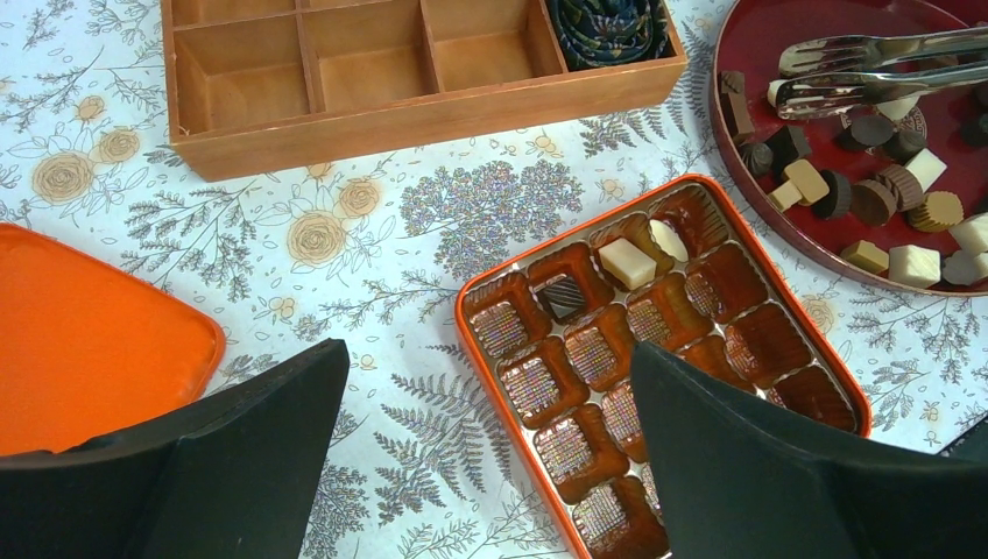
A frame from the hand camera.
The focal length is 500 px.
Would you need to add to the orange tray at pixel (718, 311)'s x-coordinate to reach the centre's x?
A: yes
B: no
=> B: no
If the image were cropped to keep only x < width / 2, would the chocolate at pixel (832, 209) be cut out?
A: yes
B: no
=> A: yes
